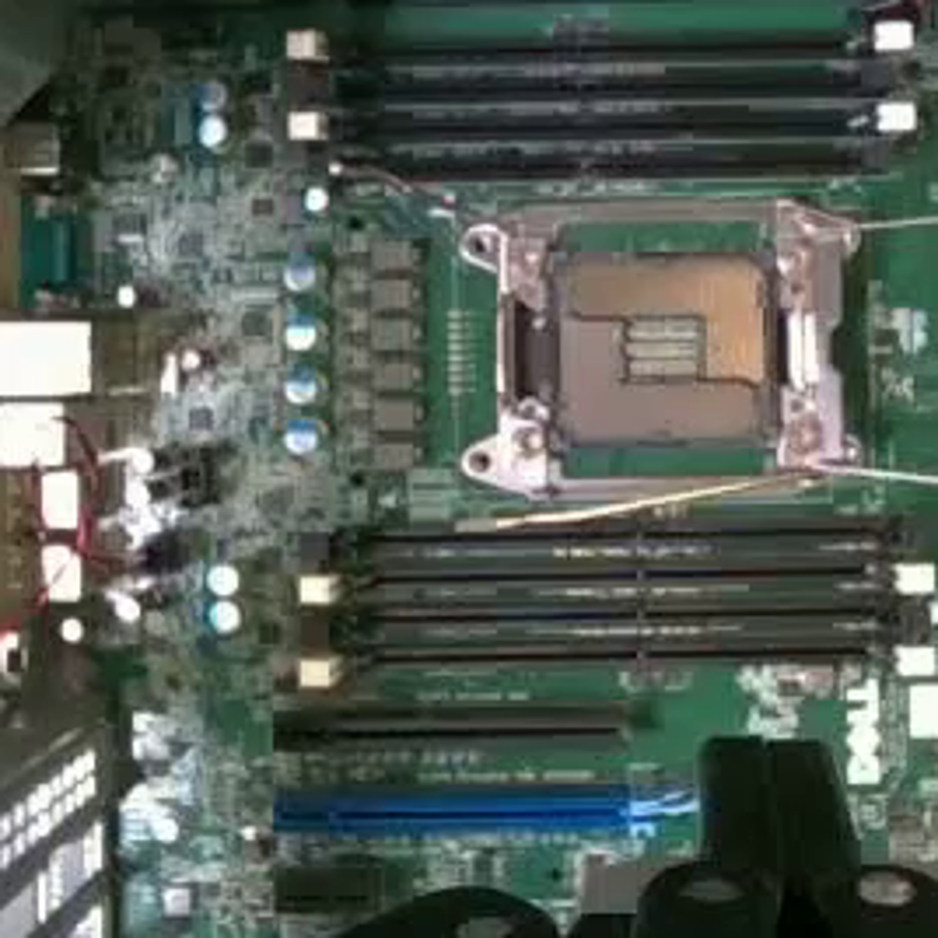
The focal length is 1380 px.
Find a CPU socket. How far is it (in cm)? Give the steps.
Location: (659, 323)
Endpoints: (500, 350), (832, 345)
Size in the image = √((832 - 500)² + (350 - 345)²) = 332 px
Real size ≈ 8.6 cm
Distance from the camera = focal length × real size / size in the image = 1380 × 8.6 / 332 = 35.7 cm
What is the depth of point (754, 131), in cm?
36.1
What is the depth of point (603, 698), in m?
0.36
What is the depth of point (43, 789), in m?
0.32
